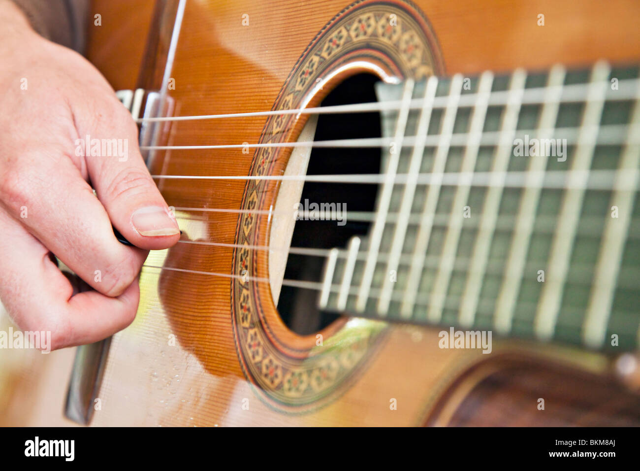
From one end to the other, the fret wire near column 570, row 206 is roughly 5.9 cm.
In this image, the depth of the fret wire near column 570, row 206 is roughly 13.4 cm.
